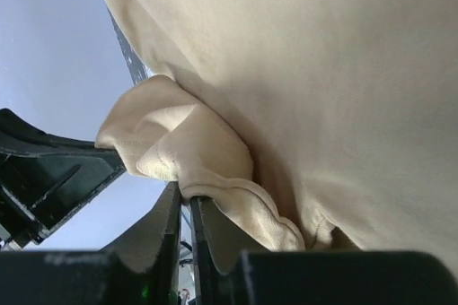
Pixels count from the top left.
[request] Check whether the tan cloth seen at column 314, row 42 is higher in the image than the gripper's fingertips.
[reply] yes
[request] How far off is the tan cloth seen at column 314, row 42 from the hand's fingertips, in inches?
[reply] 3.0
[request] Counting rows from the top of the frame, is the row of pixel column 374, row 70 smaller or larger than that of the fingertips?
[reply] smaller
